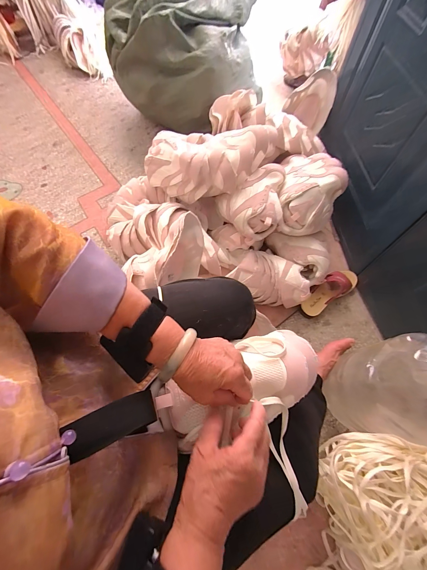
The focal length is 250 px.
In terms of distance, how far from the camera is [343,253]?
89.9 cm

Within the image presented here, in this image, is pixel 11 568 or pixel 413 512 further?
pixel 413 512

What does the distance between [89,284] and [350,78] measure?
102.6 centimetres

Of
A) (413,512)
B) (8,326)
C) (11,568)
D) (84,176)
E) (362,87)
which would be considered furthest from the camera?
(84,176)

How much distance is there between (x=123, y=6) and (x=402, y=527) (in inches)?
60.87

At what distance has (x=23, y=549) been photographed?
0.139 metres

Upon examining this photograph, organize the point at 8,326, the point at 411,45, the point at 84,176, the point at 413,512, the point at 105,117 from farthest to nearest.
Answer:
the point at 105,117
the point at 84,176
the point at 411,45
the point at 413,512
the point at 8,326

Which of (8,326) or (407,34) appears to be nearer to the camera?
(8,326)

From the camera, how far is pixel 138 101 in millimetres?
1068

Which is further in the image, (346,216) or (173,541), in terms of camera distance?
(346,216)

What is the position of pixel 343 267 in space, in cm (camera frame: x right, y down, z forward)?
(46.9, -6.2, 89.9)

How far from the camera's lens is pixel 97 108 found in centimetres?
125.1

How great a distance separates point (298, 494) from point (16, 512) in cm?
32.4

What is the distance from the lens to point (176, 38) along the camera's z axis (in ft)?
2.696

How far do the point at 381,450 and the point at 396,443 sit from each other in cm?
3.4

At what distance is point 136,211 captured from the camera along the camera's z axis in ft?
2.515

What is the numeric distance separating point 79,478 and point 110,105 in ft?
5.145

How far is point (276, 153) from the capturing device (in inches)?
32.74

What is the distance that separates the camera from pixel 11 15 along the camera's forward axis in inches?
52.20

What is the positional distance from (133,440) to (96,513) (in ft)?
0.238

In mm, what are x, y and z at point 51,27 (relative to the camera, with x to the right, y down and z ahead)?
(-921, -1459, 1414)

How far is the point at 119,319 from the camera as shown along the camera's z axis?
245mm

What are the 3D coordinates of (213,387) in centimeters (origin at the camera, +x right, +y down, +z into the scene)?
(-0.1, 10.9, 26.5)
